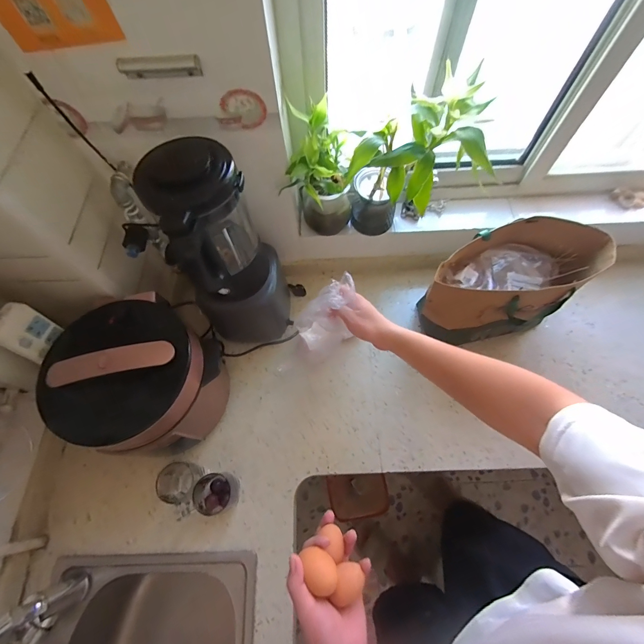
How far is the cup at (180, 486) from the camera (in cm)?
67.7
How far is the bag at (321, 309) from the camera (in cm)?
58.9
